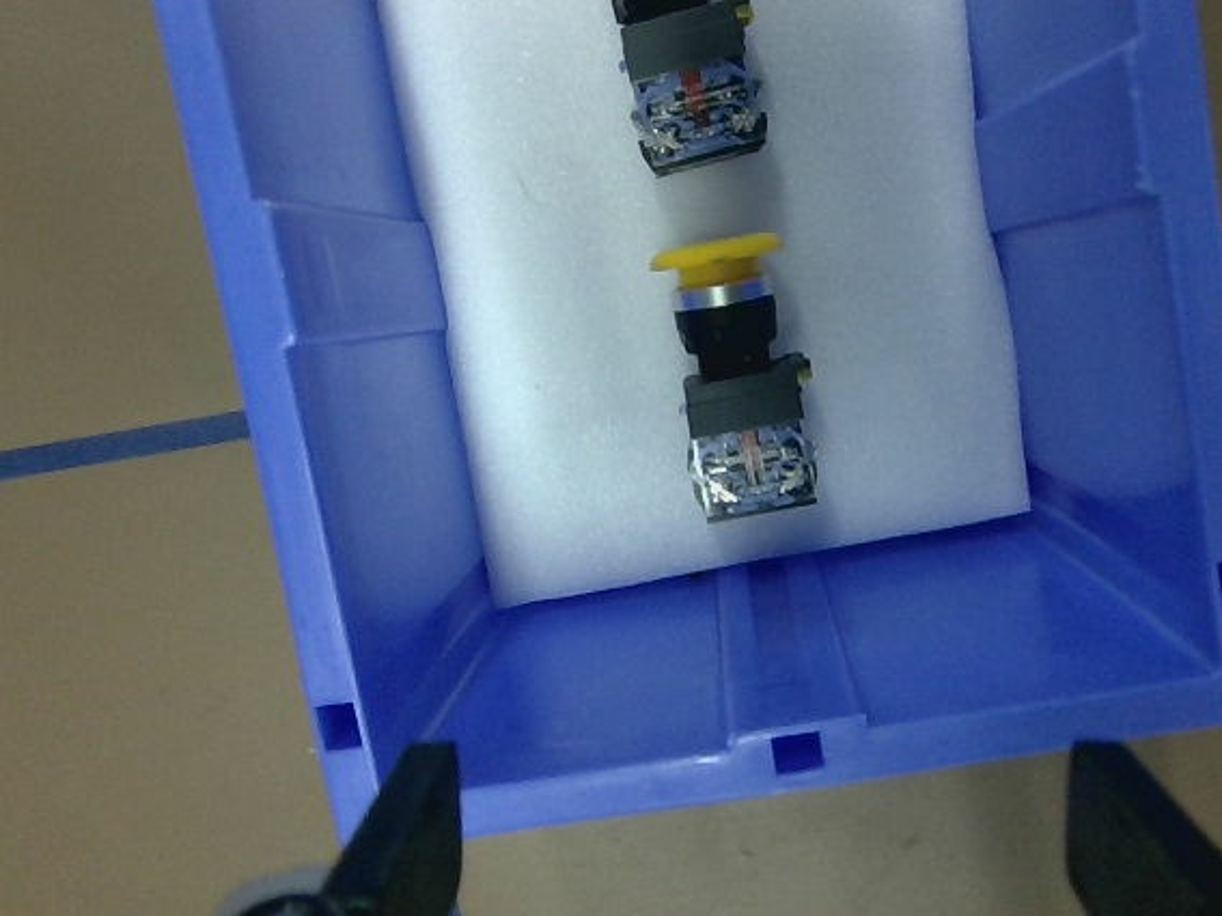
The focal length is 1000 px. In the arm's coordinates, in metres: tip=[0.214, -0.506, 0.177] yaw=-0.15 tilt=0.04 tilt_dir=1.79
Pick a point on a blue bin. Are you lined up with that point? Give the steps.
Blue bin: at (1108, 613)
Spot straight below the gripper: (747, 550)
Offset right in the image ~ 0.085 m
Offset up in the image ~ -0.001 m
Image right, in the arm's axes = (cos(yaw), sin(yaw)) = (cos(-0.15), sin(-0.15)) = (0.989, -0.149)
Image up, in the arm's axes = (-sin(yaw), cos(yaw)) = (0.149, 0.989)
Move = offset right * image right + offset up * image up = 0.085 * (0.989, -0.149) + (-0.001) * (0.149, 0.989) = (0.084, -0.014) m
New position = tip + move = (0.214, -0.506) + (0.084, -0.014) = (0.298, -0.520) m
Length of the move = sqrt(0.084**2 + (-0.014)**2) = 0.085 m
Lined up (within 0.02 m)? 0.085 >= 0.02, so no
